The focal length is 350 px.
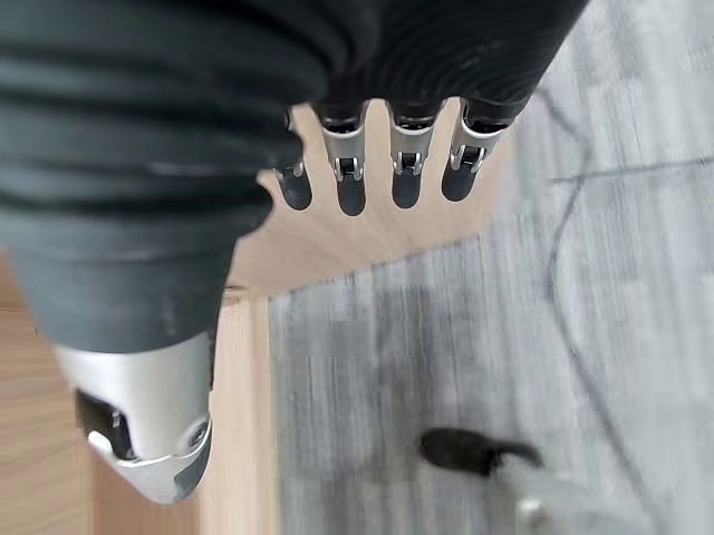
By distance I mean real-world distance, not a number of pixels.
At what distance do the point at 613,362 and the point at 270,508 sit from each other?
62.4cm

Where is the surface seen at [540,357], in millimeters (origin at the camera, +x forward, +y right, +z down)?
(582, 328, 117)

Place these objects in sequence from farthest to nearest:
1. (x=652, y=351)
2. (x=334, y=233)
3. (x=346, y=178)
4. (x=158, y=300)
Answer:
(x=652, y=351), (x=334, y=233), (x=346, y=178), (x=158, y=300)

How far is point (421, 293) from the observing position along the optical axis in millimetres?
640

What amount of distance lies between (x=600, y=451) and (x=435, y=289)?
1.153ft

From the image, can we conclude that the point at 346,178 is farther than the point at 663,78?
No

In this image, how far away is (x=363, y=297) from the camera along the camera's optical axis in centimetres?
66.6

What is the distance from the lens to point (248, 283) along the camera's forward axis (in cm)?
56.9

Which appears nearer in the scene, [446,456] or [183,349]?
[183,349]

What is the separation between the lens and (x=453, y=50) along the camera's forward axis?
0.066m

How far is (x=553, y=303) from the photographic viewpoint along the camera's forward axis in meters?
0.589

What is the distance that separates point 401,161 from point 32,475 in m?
0.766

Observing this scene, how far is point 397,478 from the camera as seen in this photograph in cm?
61.0

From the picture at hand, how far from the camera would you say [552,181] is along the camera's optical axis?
0.608 meters

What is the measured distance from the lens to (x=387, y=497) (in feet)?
1.999

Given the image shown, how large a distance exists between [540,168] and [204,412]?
0.688m

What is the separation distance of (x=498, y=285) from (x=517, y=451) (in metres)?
0.272

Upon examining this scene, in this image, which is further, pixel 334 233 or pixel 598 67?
pixel 598 67

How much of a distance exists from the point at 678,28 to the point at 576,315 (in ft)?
1.752

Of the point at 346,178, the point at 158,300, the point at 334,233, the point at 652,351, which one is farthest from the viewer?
the point at 652,351

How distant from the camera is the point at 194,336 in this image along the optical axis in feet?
0.241

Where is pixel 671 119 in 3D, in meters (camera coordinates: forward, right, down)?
(0.575, 0.545, -0.277)

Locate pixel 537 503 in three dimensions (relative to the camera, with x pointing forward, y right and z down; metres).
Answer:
(0.388, 0.215, 0.238)
